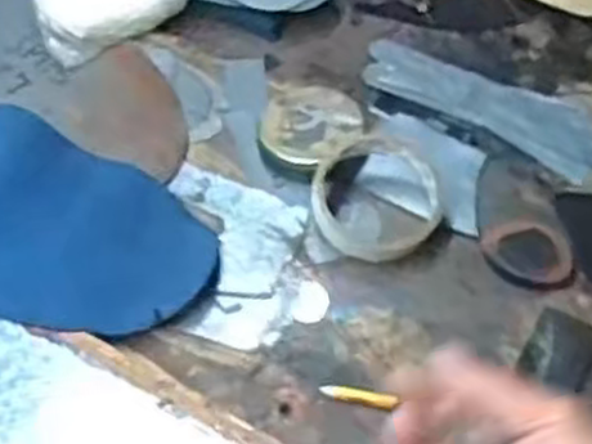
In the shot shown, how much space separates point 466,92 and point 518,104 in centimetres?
4.0

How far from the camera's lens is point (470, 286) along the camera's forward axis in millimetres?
669

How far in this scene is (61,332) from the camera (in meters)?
0.64

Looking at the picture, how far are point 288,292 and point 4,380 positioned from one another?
0.19 meters

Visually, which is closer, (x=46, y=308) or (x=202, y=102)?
(x=46, y=308)

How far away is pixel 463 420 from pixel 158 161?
0.37 meters

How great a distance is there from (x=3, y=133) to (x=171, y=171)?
132 mm

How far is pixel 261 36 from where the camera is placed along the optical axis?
0.84 metres

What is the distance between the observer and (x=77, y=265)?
0.68m

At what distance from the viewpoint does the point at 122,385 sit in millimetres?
611

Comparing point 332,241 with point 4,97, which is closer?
point 332,241

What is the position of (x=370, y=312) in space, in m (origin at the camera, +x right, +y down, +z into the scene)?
(0.047, 0.058, 0.669)

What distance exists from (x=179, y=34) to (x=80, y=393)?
34.6 cm

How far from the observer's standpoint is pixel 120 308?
658 millimetres

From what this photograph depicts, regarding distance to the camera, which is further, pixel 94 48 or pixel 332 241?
pixel 94 48

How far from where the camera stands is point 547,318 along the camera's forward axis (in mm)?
644

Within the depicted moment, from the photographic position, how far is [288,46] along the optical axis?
84.1 centimetres

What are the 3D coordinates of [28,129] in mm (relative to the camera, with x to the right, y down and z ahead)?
(-200, -70, 756)

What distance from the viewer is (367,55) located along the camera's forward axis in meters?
0.83

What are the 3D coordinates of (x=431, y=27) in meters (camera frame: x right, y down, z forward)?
(0.112, -0.161, 0.860)

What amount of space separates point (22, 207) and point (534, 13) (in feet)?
1.46
